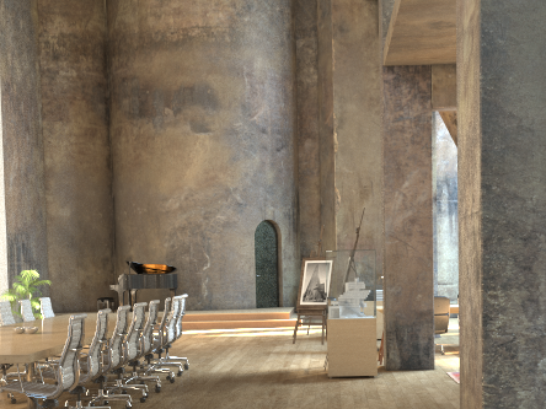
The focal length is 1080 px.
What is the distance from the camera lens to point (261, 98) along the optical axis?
28.2 m

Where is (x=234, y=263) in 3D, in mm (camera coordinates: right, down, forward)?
(-984, 1507, 27519)

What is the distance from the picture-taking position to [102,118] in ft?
96.1

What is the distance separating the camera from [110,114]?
2959 cm

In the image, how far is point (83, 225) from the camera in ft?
93.4

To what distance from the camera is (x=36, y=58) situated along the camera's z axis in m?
27.8

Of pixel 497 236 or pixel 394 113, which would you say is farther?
pixel 394 113

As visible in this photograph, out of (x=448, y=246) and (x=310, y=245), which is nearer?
(x=448, y=246)

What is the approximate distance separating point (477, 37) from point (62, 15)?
23525 mm

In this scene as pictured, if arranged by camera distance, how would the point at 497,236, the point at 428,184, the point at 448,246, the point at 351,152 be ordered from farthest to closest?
the point at 448,246, the point at 351,152, the point at 428,184, the point at 497,236

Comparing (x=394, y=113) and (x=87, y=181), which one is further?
(x=87, y=181)

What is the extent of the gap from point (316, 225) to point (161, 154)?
15.2 feet

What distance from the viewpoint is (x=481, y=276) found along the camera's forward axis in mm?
6135

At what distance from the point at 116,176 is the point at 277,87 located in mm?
4846

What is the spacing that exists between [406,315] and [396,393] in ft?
8.69

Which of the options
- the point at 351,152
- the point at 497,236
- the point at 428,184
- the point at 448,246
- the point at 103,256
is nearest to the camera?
the point at 497,236

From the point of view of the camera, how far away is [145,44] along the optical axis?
2812 centimetres

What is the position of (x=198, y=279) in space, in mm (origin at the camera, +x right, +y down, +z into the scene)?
(-1885, 1904, 27385)

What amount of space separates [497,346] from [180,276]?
71.2ft

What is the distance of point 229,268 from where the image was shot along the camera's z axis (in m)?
27.5

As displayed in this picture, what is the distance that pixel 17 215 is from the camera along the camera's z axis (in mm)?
25405

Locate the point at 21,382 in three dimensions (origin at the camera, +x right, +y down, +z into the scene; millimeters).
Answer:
(-1914, 1350, 8114)

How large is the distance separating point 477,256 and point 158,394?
20.0ft
